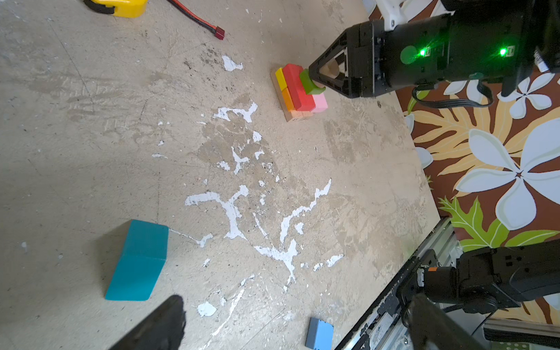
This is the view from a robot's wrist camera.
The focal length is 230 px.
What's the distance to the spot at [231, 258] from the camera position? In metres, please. Somewhere near 0.247 metres.
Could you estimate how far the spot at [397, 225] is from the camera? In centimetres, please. 47.2 centimetres.
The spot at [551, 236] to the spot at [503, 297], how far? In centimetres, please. I'd say 35.9 centimetres.
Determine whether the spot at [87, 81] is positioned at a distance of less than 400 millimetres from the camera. Yes
